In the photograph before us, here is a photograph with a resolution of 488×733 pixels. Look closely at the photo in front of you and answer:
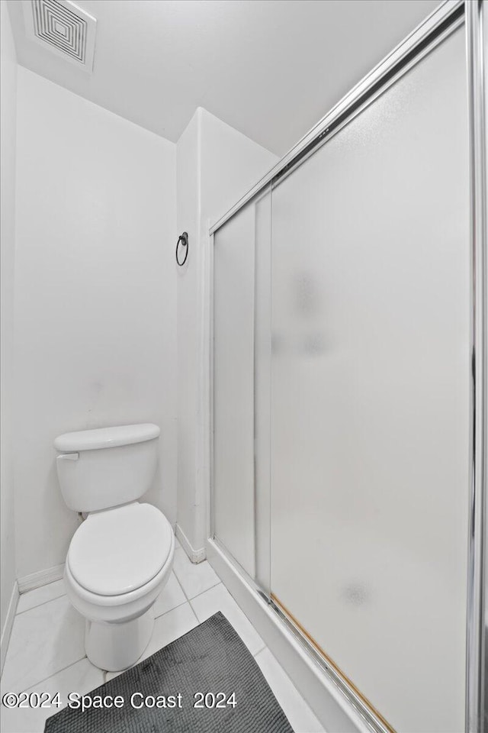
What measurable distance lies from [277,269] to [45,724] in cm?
158

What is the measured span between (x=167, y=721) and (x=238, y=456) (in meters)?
0.82

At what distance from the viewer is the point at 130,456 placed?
1.37 metres

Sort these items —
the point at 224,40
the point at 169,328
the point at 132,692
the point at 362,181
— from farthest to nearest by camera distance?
the point at 169,328 > the point at 224,40 > the point at 132,692 > the point at 362,181

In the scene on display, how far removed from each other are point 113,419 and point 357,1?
195cm

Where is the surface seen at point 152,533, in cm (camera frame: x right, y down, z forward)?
(-35, 64, 112)

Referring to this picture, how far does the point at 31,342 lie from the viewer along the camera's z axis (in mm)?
1317

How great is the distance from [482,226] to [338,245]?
354 millimetres

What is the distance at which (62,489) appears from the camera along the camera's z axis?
1.28m

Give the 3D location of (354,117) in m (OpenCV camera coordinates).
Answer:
(0.29, -0.66, 0.77)

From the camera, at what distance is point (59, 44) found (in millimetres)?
1177

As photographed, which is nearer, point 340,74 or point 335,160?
point 335,160

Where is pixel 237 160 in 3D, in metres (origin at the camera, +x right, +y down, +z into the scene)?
(-0.04, -1.15, 1.62)

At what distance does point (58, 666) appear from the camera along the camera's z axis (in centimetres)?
101

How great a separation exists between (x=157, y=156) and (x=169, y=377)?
1.25 metres

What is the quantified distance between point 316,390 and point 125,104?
1.70m

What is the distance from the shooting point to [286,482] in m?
1.02

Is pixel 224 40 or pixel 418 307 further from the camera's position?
pixel 224 40

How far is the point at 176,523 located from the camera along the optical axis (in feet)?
5.66

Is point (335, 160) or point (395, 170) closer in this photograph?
point (395, 170)

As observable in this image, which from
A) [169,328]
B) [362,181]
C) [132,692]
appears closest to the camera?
[362,181]

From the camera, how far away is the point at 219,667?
3.32 feet

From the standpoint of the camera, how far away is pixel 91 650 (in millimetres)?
1025
